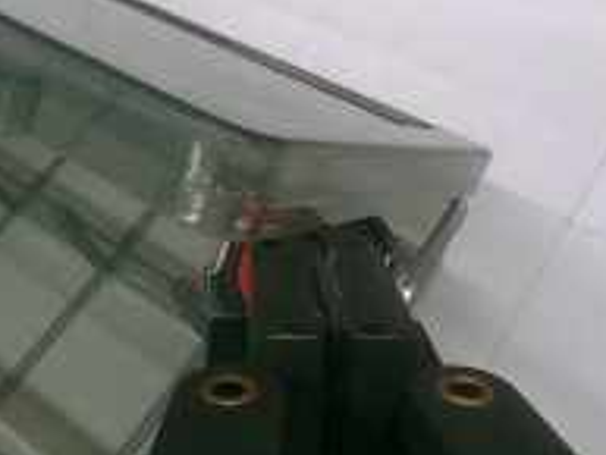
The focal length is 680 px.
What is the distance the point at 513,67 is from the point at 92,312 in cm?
17.5

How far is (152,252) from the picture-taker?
0.234m

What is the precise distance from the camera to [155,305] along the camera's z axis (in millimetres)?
223

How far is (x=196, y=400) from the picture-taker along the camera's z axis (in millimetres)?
71

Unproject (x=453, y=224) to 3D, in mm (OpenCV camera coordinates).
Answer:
(40, -1, 188)

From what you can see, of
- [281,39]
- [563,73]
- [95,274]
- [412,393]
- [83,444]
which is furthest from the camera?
[281,39]

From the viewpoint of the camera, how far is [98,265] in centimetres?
23.2

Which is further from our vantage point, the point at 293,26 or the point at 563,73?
the point at 293,26

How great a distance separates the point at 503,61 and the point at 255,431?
22.5 cm

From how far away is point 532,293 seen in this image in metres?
0.216

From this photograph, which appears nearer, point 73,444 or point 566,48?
point 73,444

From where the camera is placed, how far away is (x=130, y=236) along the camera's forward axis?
23.8cm

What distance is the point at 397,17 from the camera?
27.7cm

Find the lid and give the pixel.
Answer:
[108,80]

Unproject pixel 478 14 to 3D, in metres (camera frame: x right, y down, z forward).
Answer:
(0.067, -0.082, 0.273)

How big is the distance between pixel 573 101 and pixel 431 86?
0.049 meters

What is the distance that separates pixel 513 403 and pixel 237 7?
249mm

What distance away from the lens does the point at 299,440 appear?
8.2 centimetres
